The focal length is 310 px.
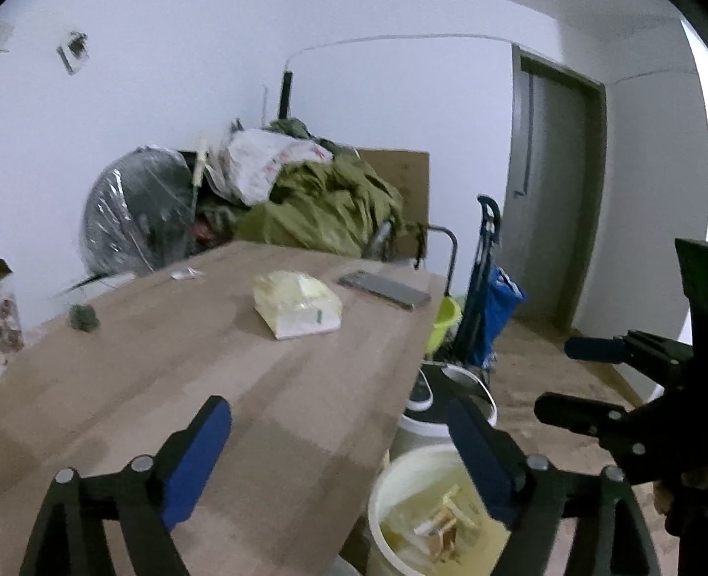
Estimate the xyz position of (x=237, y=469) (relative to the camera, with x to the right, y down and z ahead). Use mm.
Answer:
(-89, 139, 194)

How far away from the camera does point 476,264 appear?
4.478 ft

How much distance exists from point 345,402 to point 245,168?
2.874 ft

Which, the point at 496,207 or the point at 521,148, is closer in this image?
the point at 496,207

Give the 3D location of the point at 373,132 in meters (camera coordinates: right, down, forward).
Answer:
(0.144, -1.047, 1.868)

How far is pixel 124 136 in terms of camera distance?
64.8 centimetres

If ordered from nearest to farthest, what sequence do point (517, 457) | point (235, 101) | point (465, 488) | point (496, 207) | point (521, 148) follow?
point (517, 457) → point (465, 488) → point (496, 207) → point (235, 101) → point (521, 148)

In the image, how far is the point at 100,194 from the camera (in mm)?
577

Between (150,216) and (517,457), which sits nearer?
(517,457)

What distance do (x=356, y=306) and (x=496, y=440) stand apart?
419 millimetres

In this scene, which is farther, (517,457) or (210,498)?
(210,498)

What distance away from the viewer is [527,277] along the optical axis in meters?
2.29

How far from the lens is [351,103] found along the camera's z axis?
181.8cm

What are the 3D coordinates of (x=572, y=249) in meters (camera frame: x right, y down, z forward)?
(1.885, -0.376, 2.132)

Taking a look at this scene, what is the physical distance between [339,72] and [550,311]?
101.61 inches

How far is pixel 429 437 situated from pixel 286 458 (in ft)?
2.23

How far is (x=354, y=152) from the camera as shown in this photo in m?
1.42

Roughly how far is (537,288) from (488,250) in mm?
1488

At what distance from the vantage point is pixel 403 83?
1.72m

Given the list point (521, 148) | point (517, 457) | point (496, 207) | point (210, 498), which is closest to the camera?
point (517, 457)

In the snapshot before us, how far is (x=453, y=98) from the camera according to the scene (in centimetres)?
170.0

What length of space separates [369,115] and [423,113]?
359mm

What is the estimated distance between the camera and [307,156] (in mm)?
1136
